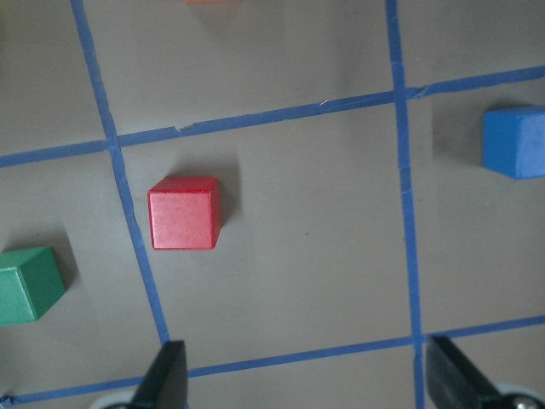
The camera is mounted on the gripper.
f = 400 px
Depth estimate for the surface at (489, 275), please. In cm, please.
Looks like 37.9 cm.
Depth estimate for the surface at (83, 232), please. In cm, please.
Looks like 36.0 cm.
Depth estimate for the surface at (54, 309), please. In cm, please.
Looks like 38.1 cm.
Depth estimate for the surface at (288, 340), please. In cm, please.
Looks like 39.5 cm.
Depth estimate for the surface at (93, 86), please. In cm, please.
Looks like 32.5 cm.
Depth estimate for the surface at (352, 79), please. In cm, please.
Looks like 32.8 cm.
